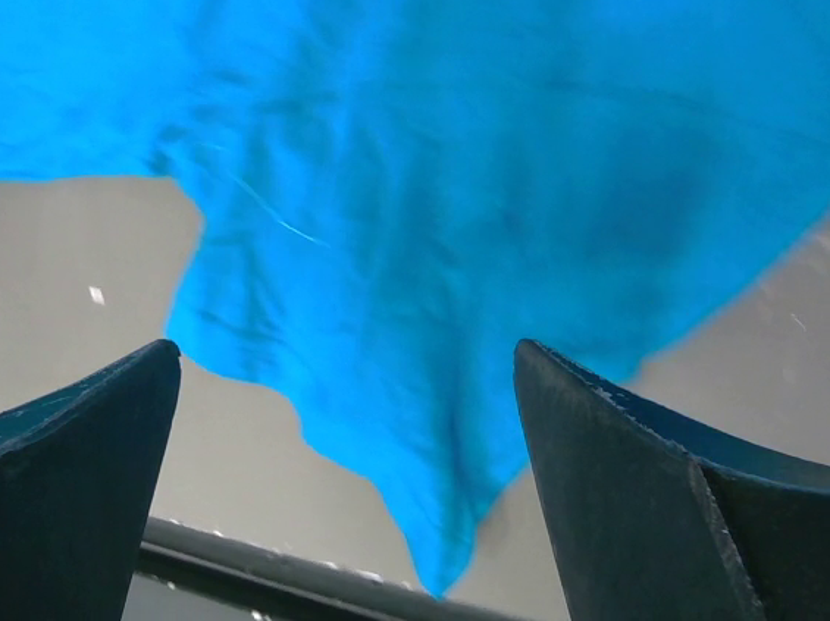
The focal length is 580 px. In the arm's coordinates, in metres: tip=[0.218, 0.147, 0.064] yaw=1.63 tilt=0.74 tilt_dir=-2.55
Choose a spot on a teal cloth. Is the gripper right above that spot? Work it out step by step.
Teal cloth: pixel (456, 137)
Where the gripper would land: (405, 304)
Error right in the image ≈ 0.013 m
Error up in the image ≈ 0.054 m
Image right, in the arm's axes = (cos(yaw), sin(yaw)) = (cos(1.63), sin(1.63)) = (-0.059, 0.998)
Image up, in the arm's axes = (-sin(yaw), cos(yaw)) = (-0.998, -0.059)
Move = error right × image right + error up × image up = 0.013 × (-0.059, 0.998) + 0.054 × (-0.998, -0.059) = (-0.055, 0.010) m
Goal = tip + move = (0.218, 0.147) + (-0.055, 0.010) = (0.163, 0.157) m
Distance to move = √((-0.055)² + 0.010²) = 0.056 m
Lined up (within 0.02 m)? 0.056 ≥ 0.02, so no
